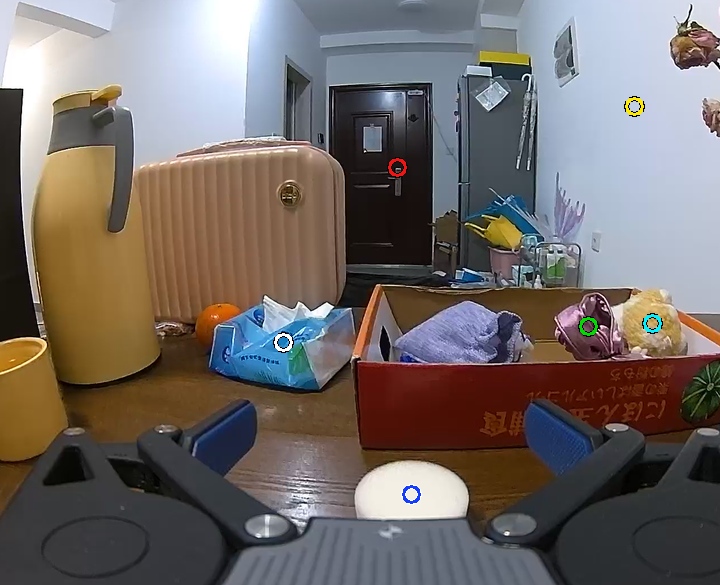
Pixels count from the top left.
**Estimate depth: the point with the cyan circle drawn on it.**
It's about 309mm away.

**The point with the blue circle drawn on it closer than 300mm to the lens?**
Yes.

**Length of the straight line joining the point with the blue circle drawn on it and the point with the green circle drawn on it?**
My estimate is 193mm.

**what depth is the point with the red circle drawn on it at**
Its depth is about 4657mm.

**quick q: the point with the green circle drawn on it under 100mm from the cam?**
No.

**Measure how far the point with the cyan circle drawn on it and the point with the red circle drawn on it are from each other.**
The distance is about 4587mm.

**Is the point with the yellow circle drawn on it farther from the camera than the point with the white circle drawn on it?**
Yes.

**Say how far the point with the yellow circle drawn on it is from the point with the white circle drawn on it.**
Best guess: 1564mm.

